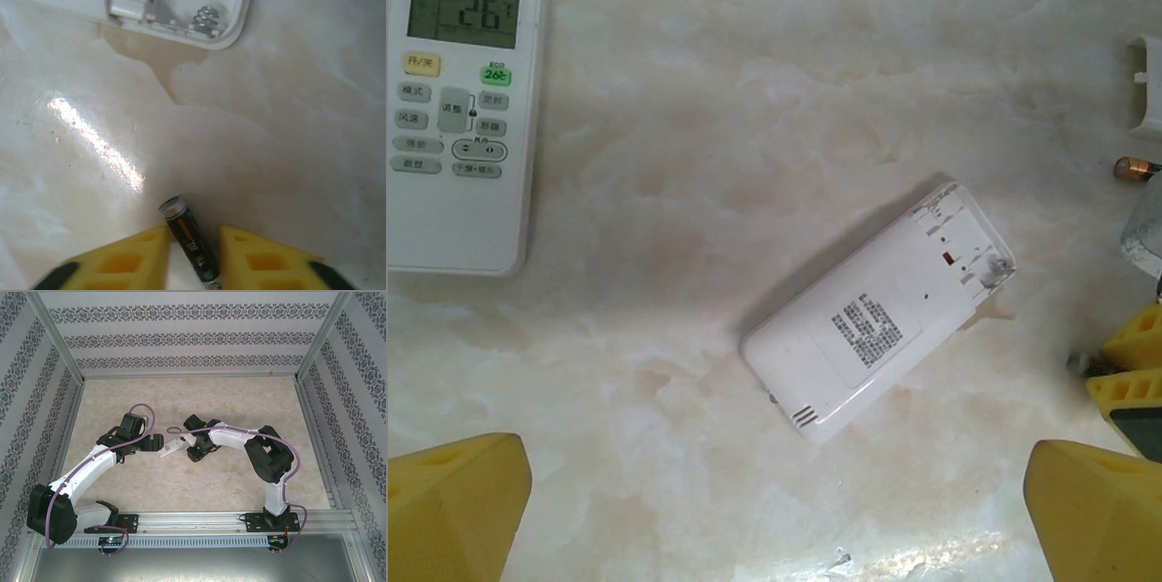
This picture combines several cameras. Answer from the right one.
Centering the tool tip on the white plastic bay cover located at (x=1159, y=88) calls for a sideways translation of 8 inches to the right.
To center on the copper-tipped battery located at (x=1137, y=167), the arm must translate right.
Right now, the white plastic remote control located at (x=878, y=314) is 5 inches from the gripper tips.
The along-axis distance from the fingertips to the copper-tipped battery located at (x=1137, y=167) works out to 7 inches.
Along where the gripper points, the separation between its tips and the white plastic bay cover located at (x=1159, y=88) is 9 inches.
